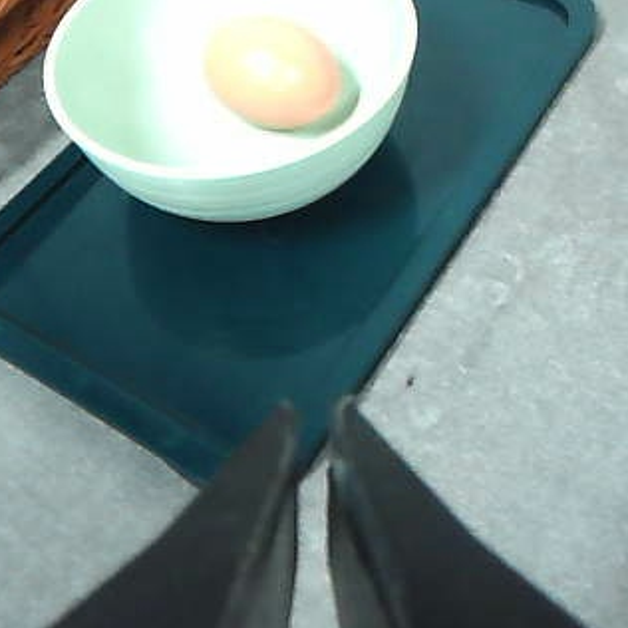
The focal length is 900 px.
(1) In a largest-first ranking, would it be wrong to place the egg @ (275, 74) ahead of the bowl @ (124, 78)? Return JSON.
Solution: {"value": "yes"}
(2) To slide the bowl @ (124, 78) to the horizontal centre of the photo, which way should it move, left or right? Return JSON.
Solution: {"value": "right"}
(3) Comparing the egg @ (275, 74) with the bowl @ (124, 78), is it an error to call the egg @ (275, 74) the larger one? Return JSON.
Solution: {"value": "yes"}
